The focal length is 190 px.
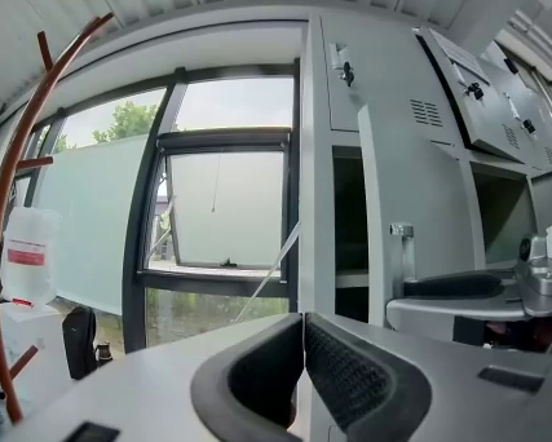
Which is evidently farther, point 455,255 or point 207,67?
point 207,67

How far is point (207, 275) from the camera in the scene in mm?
989

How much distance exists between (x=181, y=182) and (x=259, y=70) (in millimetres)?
1051

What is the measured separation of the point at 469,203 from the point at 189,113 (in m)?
1.69

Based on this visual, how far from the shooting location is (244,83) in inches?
53.46

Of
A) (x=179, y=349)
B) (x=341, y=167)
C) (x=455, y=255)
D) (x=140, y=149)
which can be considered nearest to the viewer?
(x=179, y=349)

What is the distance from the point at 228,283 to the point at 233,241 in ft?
1.11

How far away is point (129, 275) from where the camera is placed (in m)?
1.03

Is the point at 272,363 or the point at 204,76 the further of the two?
the point at 204,76

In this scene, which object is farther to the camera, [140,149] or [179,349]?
[140,149]

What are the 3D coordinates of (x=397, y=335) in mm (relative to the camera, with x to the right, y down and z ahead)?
(52, 51, 69)

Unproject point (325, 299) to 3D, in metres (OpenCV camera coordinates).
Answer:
(0.067, 0.110, 0.257)

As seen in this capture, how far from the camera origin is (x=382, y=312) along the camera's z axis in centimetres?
16.0

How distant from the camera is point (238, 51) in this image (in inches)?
47.38

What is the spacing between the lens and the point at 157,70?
4.354ft

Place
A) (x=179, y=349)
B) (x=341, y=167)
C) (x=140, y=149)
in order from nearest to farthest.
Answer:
(x=179, y=349) → (x=341, y=167) → (x=140, y=149)

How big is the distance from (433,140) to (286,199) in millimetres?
871

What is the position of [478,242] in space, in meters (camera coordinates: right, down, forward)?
(0.360, 0.041, 0.243)

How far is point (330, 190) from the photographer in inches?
11.21

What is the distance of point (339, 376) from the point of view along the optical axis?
72mm

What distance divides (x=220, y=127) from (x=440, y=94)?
51.02 inches

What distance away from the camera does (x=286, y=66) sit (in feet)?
4.29

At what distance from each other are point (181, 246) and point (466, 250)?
4.660 feet
